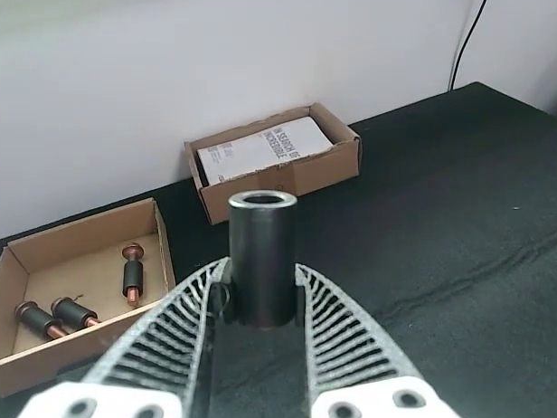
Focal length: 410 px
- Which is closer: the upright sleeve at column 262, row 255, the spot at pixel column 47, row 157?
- the upright sleeve at column 262, row 255
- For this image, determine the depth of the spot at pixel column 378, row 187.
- 45.6 cm
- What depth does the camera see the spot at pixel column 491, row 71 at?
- 63.5 cm
